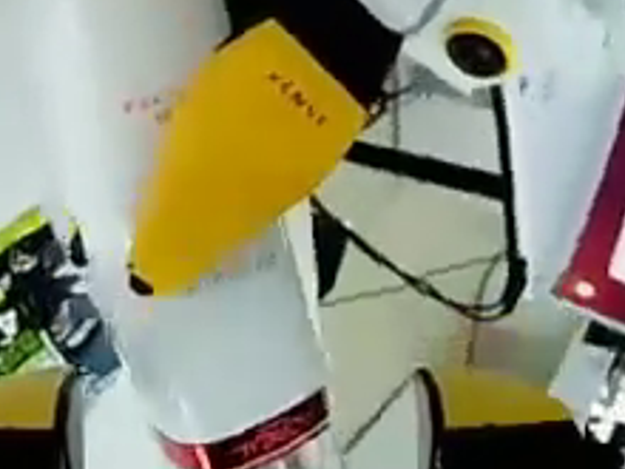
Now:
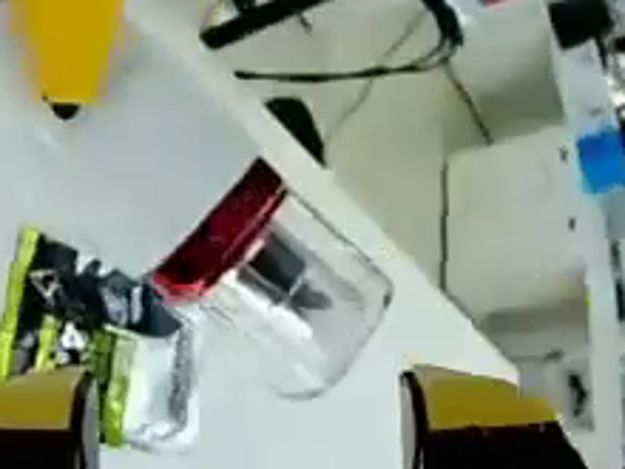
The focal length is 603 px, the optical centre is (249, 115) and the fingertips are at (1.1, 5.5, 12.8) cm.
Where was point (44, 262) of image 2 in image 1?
[30, 248]
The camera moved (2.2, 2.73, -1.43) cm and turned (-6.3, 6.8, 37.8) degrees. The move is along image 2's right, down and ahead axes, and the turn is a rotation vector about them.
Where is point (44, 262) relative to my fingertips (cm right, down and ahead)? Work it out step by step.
Same point in image 1: (30, 248)
Lens distortion: too large to triangulate
Depth by eye: about 32.8 cm
Right of the camera: about -11.9 cm
Down from the camera: about 8.6 cm
Offset = (right, down, depth) - fingertips = (-11.9, 8.6, 32.8) - (1.1, 5.5, 12.8) = (-13.0, 3.1, 20.0) cm
Between the fingers? no
